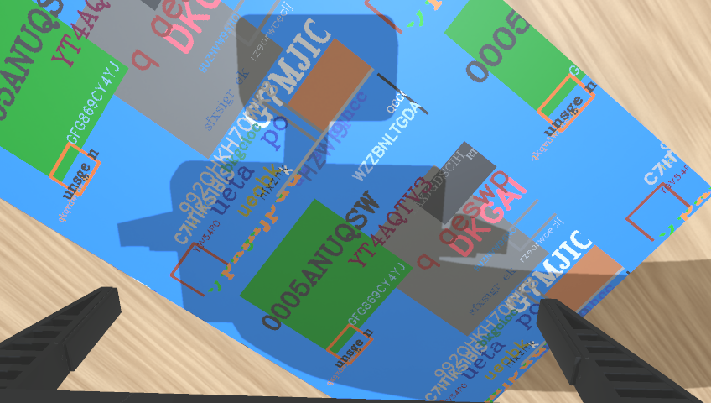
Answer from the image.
Query: Please report the distance between the lens and point (137, 61).
(A) 81 millimetres
(B) 346 millimetres
(C) 717 millimetres
(D) 167 millimetres
Result: D
Query: What's the depth of the book at (337, 176) in this frame?
(A) 259 millimetres
(B) 181 millimetres
Result: B
Query: Find the distance between the book at (337, 176) and point (140, 218).
(A) 122 millimetres
(B) 197 millimetres
(C) 76 millimetres
Result: C
Query: Please report the distance between the lens and point (211, 120).
(A) 174 millimetres
(B) 287 millimetres
Result: A
Query: Can you measure point (613, 211) to point (62, 74)?
(A) 202 millimetres
(B) 443 millimetres
Result: A
Query: How far would I have to move to get from point (195, 226) to point (211, 120) in a straight line?
(A) 21 millimetres
(B) 41 millimetres
Result: B
Query: From where this photo was taken, how far away is point (140, 218)?
(A) 186 millimetres
(B) 285 millimetres
Result: A
